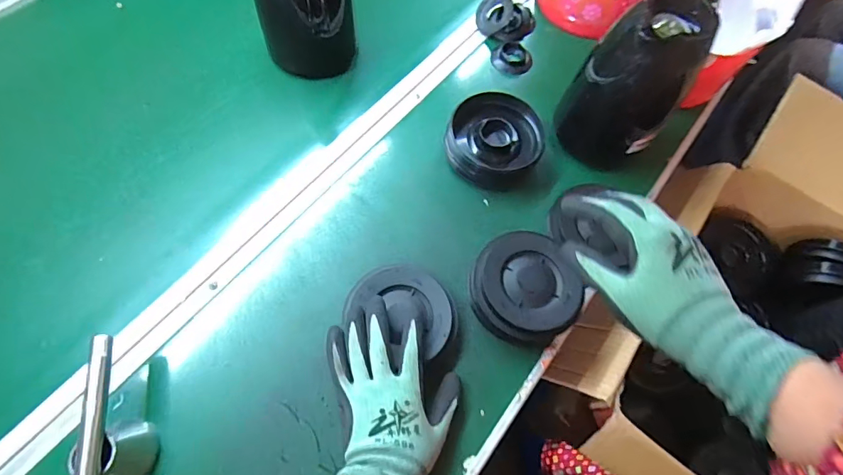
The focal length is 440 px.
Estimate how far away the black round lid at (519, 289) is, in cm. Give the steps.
Edge pixels: (469, 288), (584, 288)
Actual size ≈ 12.8 cm
Size in pixels = 584 − 469 = 115 px
Distance = focal length × actual size / size in pixels = 440 × 12.8 / 115 = 49.0 cm
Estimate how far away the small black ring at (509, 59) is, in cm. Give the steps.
Edge pixels: (490, 59), (532, 59)
Actual size ≈ 6.2 cm
Size in pixels = 532 − 490 = 42 px
Distance = focal length × actual size / size in pixels = 440 × 6.2 / 42 = 65.0 cm
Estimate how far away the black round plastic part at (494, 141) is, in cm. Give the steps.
Edge pixels: (444, 142), (545, 142)
Actual size ≈ 13.2 cm
Size in pixels = 545 − 444 = 101 px
Distance = focal length × actual size / size in pixels = 440 × 13.2 / 101 = 57.5 cm
